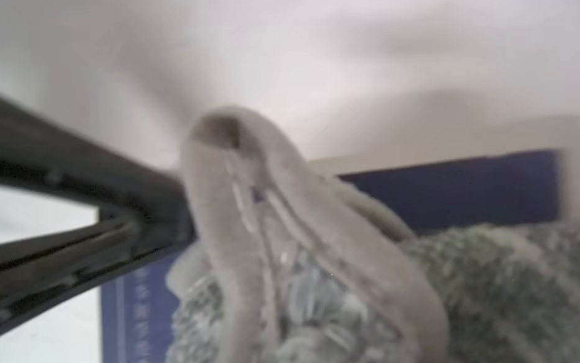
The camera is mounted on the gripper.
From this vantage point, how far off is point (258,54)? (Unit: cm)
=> 11.0 cm.
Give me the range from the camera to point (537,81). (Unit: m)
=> 0.080 m.
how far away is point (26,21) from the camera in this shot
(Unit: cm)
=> 16.0 cm.
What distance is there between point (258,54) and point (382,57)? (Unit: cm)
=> 3.2 cm.
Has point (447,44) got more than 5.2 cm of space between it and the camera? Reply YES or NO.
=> YES.
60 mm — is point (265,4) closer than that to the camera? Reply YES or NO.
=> NO.
